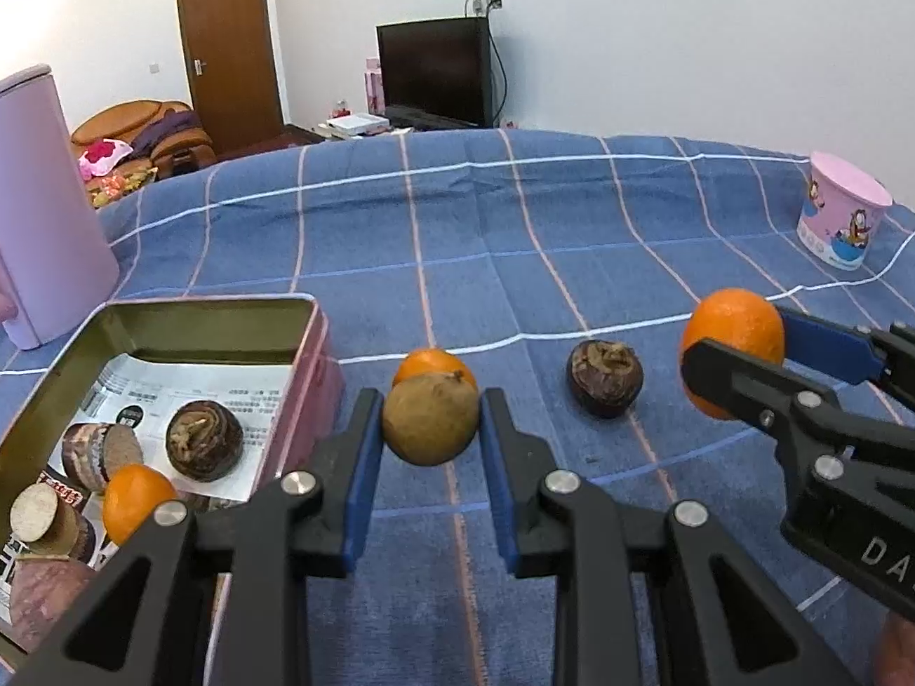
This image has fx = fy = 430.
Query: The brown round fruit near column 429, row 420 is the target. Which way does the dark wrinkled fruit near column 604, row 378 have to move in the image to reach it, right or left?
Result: left
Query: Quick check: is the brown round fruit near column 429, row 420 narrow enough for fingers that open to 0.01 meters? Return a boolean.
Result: false
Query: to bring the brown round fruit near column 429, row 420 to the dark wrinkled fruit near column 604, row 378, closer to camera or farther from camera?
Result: farther
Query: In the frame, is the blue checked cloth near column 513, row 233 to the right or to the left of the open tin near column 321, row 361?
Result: right
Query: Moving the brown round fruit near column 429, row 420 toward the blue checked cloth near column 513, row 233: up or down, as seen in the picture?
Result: up
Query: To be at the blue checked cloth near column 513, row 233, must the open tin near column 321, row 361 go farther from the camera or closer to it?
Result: farther
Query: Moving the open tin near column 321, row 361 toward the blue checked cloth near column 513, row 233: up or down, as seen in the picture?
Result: up
